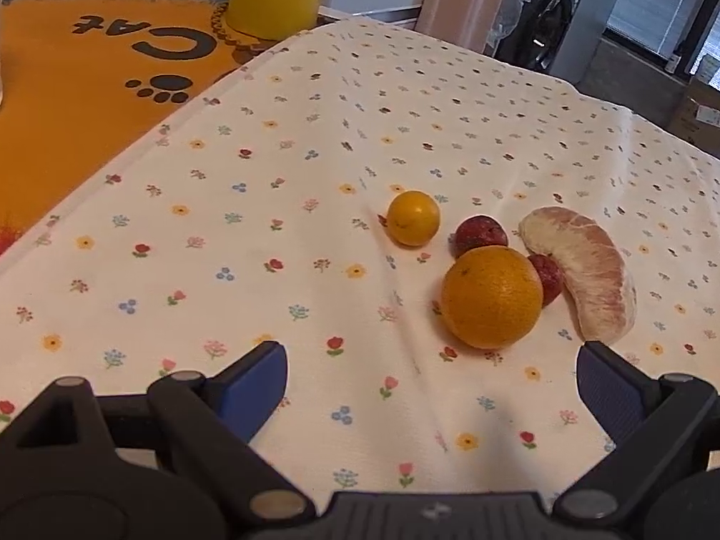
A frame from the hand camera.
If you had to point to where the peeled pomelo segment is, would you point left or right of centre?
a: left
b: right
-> b
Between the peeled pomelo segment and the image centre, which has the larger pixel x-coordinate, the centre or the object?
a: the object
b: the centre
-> a
